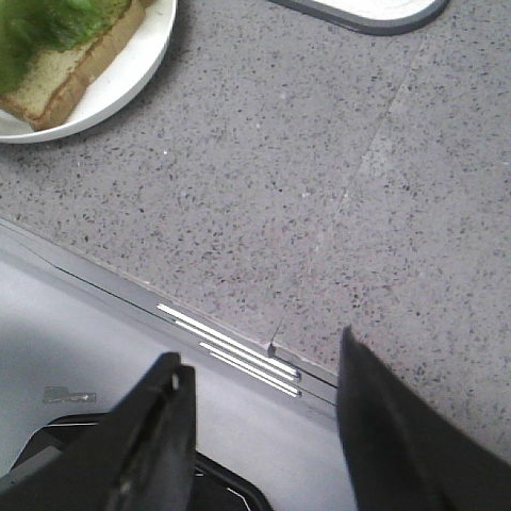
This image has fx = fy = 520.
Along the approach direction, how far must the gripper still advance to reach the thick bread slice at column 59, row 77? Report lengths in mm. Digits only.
229
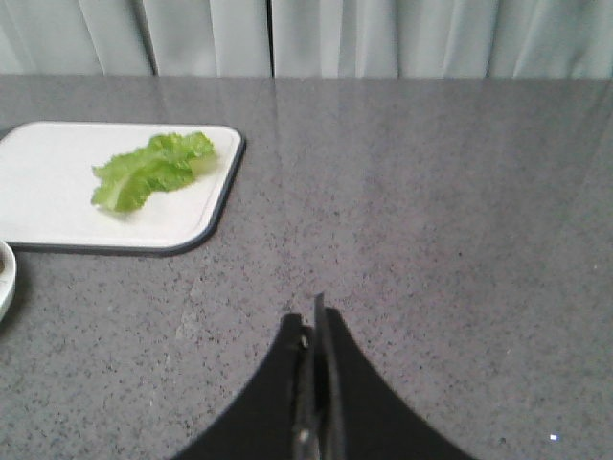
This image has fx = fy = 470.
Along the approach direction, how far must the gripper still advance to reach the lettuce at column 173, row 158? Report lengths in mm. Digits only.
401
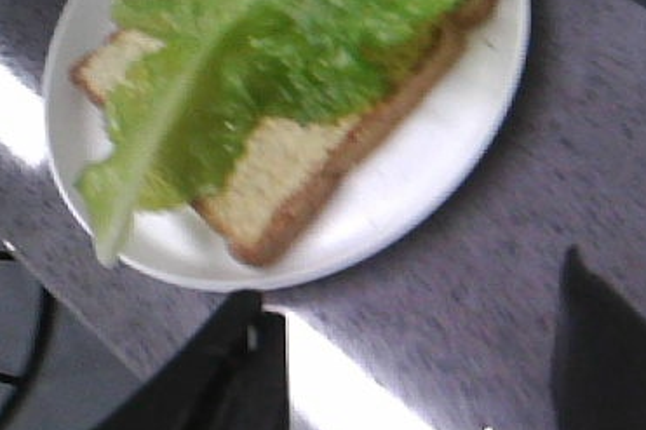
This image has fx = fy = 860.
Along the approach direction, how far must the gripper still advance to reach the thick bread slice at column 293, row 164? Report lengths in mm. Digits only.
160
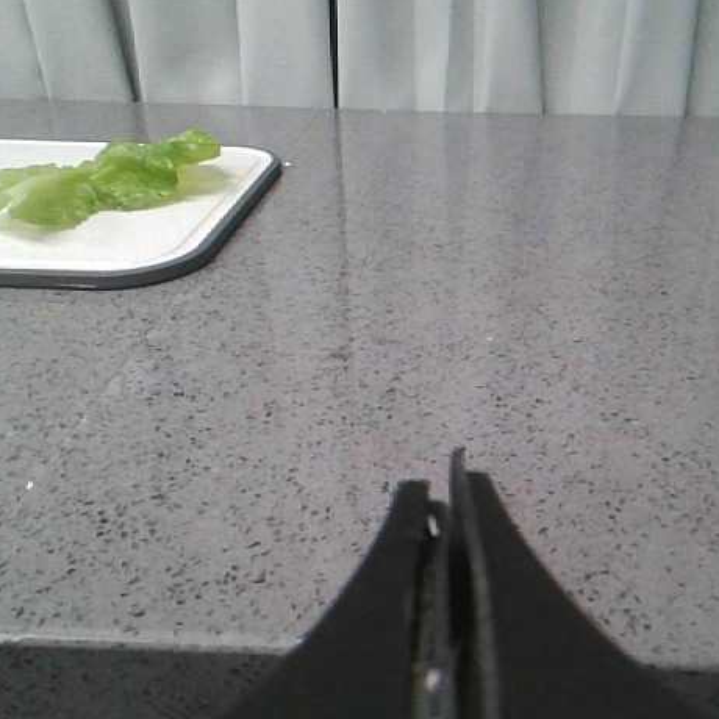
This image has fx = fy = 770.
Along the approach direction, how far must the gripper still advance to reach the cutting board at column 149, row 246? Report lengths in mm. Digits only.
293
